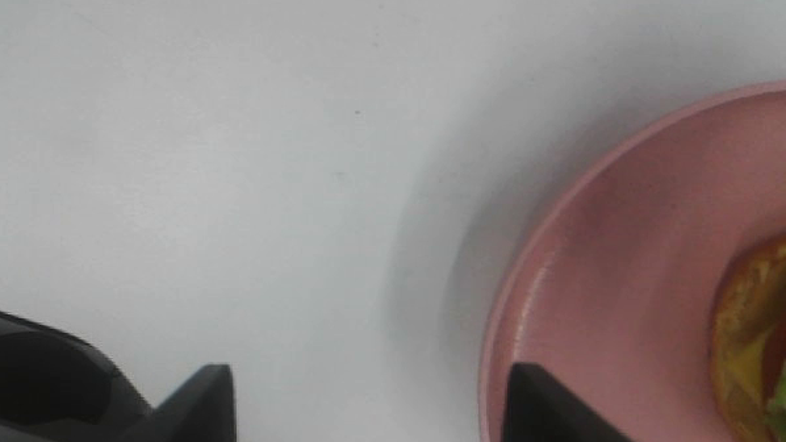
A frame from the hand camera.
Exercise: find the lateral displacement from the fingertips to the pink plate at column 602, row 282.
Around 9.4 cm to the right.
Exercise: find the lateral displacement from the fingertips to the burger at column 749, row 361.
Around 14.6 cm to the right.
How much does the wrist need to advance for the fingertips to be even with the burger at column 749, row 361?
The burger at column 749, row 361: 11.1 cm.
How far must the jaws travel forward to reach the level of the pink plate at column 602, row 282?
Approx. 12.8 cm.
